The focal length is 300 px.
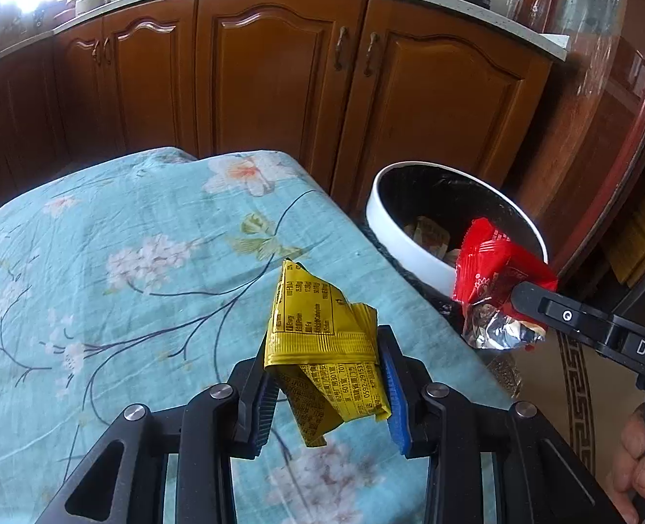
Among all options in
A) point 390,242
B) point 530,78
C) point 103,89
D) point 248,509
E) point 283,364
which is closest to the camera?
point 283,364

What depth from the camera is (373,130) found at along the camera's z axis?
0.709 metres

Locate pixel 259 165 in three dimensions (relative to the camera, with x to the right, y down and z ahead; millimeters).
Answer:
(-75, -114, 341)

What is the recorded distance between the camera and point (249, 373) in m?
0.092

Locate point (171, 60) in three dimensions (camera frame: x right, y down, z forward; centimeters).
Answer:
(-46.2, -60.8, 67.6)

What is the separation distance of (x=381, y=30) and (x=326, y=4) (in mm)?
142

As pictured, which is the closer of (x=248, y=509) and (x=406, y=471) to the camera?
(x=248, y=509)

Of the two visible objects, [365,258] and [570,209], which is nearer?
[365,258]

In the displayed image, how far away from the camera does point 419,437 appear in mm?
67

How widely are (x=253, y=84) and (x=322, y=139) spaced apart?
248mm

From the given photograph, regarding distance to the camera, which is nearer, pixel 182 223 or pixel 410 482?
pixel 410 482

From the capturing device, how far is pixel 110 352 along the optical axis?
0.165 metres

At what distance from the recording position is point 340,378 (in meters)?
0.096

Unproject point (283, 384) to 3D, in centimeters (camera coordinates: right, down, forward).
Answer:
(-1.4, 4.4, 10.1)

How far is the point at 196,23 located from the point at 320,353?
912 mm

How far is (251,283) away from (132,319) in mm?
97

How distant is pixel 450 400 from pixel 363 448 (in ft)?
0.342

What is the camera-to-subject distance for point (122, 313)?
188mm

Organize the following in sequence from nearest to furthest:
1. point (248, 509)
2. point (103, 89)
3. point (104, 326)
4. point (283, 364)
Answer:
point (283, 364), point (248, 509), point (104, 326), point (103, 89)

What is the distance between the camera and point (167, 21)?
1.909 feet

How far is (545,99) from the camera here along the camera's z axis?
0.565m

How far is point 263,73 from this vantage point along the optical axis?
0.668 metres

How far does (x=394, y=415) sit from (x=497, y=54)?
0.740 meters
